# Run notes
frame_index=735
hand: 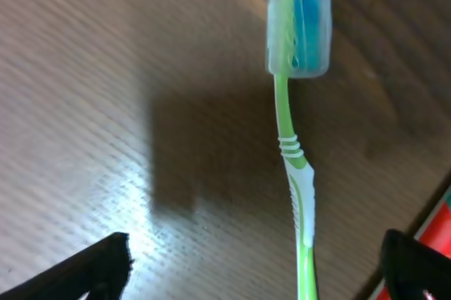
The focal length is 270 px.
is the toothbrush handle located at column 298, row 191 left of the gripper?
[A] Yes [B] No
B
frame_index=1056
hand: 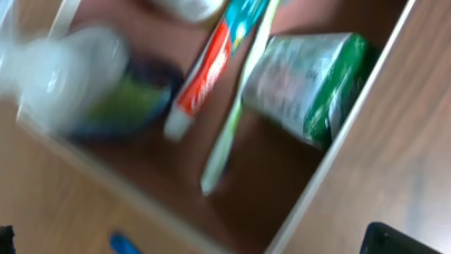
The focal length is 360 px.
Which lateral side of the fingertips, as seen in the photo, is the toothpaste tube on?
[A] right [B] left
A
